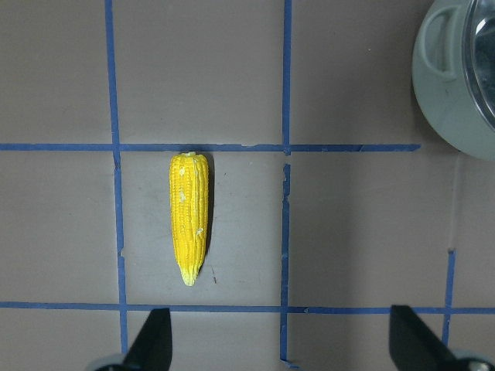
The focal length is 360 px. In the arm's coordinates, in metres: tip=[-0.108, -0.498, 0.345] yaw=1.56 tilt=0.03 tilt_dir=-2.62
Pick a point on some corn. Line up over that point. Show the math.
Corn: pixel (188, 178)
Where the gripper would land: (263, 205)
Gap right in the image ≈ -0.096 m
Gap up in the image ≈ 0.044 m
Image right, in the arm's axes = (cos(yaw), sin(yaw)) = (cos(1.56), sin(1.56)) = (0.011, 1.000)
Image up, in the arm's axes = (-sin(yaw), cos(yaw)) = (-1.000, 0.011)
Move = gap right · image right + gap up · image up = -0.096 · (0.011, 1.000) + 0.044 · (-1.000, 0.011) = (-0.045, -0.096) m
Target = tip + move = (-0.108, -0.498) + (-0.045, -0.096) = (-0.153, -0.594) m
Distance to move = √((-0.045)² + (-0.096)²) = 0.106 m
Lined up before moving (within 0.02 m)? 0.106 ≥ 0.02, so no
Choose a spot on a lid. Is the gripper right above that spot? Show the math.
Lid: pixel (480, 22)
Where the gripper would land: (263, 205)
Gap right in the image ≈ 0.225 m
Gap up in the image ≈ 0.202 m
Image right, in the arm's axes = (cos(yaw), sin(yaw)) = (cos(1.56), sin(1.56)) = (0.011, 1.000)
Image up, in the arm's axes = (-sin(yaw), cos(yaw)) = (-1.000, 0.011)
Move = gap right · image right + gap up · image up = 0.225 · (0.011, 1.000) + 0.202 · (-1.000, 0.011) = (-0.200, 0.227) m
Target = tip + move = (-0.108, -0.498) + (-0.200, 0.227) = (-0.308, -0.271) m
Distance to move = √((-0.200)² + 0.227²) = 0.303 m
Lined up (within 0.02 m)? 0.303 ≥ 0.02, so no
